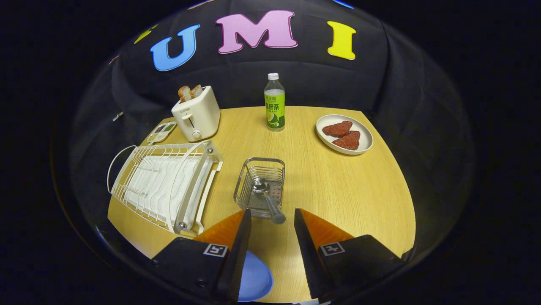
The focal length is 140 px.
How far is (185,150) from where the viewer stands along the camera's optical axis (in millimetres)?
388

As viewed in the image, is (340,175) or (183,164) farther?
(183,164)

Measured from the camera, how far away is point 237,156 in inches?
14.70

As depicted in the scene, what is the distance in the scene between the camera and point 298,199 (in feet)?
0.900

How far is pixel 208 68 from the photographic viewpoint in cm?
46.9

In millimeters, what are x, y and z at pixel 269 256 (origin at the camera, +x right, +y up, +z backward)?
(-8, -205, -192)

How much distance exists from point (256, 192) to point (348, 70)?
0.758 m

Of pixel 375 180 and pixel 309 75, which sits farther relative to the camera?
pixel 309 75

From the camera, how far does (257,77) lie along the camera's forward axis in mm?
540

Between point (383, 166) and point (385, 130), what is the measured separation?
0.559m

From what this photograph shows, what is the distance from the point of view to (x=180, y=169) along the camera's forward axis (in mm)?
331

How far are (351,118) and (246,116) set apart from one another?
40.5cm

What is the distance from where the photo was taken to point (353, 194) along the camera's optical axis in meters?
0.260

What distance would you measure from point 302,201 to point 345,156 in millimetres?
184

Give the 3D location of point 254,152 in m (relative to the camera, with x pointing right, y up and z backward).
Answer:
(-0.054, 0.017, -0.383)

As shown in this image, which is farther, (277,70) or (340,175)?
(277,70)

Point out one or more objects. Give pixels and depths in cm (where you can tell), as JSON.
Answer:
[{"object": "cream toaster", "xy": [196, 114], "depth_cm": 36.0}, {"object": "small tray", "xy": [160, 132], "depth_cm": 49.8}, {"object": "green-labelled bottle", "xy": [274, 103], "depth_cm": 36.7}, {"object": "blue plate", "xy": [253, 281]}, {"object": "small wire basket", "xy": [253, 169]}, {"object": "wooden table", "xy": [359, 195], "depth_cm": 25.5}]

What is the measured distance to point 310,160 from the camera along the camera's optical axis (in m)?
0.345
